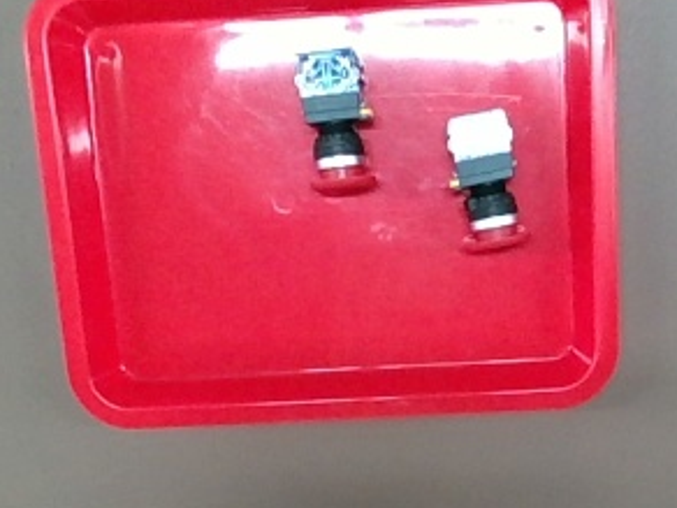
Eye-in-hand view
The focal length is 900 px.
Distance of the red tray near (198, 314) from the lens? [mm] Roughly is fine. Just the number.
571
Checking: how far is the spot at pixel (490, 49) from my camera right now? [mm] Roughly is fine. Just the number.
537
What distance separates the spot at pixel (599, 502) from the camera? [mm] Roughly is fine. Just the number.
554
Distance of the spot at pixel (675, 66) from the lens? [mm] Roughly is fine. Just the number.
526
Camera distance of the spot at pixel (557, 332)? [mm] Roughly is fine. Just the number.
548
The spot at pixel (643, 19) is how far from the camera? [mm] Roughly is fine. Just the number.
526
the camera and the spot at pixel (594, 66) more than 300 mm apart? Yes or no?
yes
